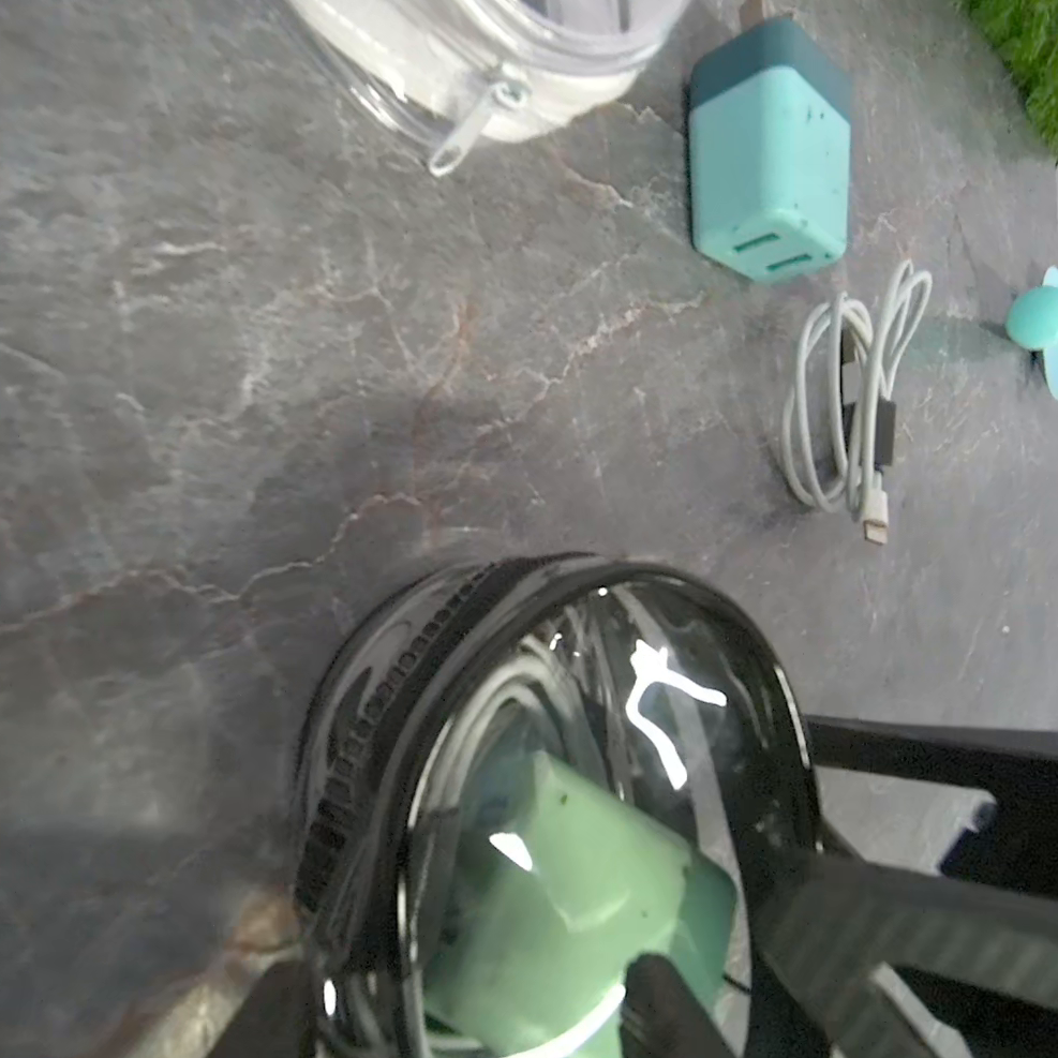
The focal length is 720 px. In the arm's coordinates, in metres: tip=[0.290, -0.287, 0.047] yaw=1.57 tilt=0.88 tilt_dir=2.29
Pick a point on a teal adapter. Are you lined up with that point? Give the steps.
Teal adapter: at (772, 98)
Going straight down, the gripper lands at: (332, 934)
Error right in the image ≈ 0.098 m
Error up in the image ≈ 0.163 m
Image right, in the arm's axes = (cos(yaw), sin(yaw)) = (cos(1.57), sin(1.57)) = (0.001, 1.000)
Image up, in the arm's axes = (-sin(yaw), cos(yaw)) = (-1.000, 0.001)
Move = error right × image right + error up × image up = 0.098 × (0.001, 1.000) + 0.163 × (-1.000, 0.001) = (-0.163, 0.098) m
Goal = tip + move = (0.290, -0.287) + (-0.163, 0.098) = (0.127, -0.189) m
Length of the move = √((-0.163)² + 0.098²) = 0.190 m
Lined up (within 0.02 m)? 0.190 ≥ 0.02, so no
